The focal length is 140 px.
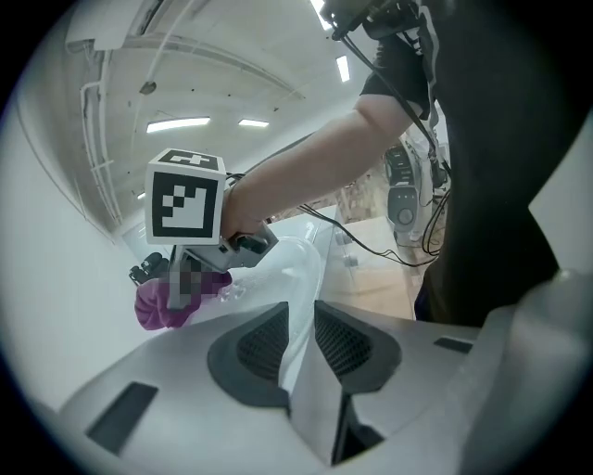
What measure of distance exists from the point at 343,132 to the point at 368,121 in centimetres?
4.0

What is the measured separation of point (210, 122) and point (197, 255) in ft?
16.673

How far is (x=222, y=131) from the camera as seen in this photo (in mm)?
3709

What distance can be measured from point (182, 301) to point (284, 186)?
0.633ft

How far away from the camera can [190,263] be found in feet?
0.427

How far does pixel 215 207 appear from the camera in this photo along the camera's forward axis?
108 mm

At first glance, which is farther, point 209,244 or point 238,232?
point 238,232

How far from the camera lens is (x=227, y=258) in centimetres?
14.2

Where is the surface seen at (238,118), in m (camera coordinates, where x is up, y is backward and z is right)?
(3.695, -3.461, -1.916)

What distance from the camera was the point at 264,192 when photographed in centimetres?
16.0

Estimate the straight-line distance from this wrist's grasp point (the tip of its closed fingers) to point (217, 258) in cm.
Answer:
10.3

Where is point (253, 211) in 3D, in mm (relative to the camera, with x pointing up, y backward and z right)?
(29, -167, -57)

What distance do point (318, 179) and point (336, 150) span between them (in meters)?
0.042

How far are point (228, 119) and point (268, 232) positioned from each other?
16.929ft

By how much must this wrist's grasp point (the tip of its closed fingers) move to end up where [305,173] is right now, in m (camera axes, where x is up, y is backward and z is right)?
(0.126, -0.048, -0.001)

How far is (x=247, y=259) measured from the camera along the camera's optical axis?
19.0 centimetres

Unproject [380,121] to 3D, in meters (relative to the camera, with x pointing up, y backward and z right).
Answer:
(0.145, -0.135, 0.104)

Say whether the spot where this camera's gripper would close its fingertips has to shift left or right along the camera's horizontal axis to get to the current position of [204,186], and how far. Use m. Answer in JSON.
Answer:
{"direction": "left", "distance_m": 0.086}

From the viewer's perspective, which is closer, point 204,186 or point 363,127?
point 204,186

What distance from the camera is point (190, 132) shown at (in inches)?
114.64

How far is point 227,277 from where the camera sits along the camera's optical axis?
207 mm

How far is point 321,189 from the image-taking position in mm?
175

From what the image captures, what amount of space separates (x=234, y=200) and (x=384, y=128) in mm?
213

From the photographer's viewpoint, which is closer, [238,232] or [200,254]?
[200,254]
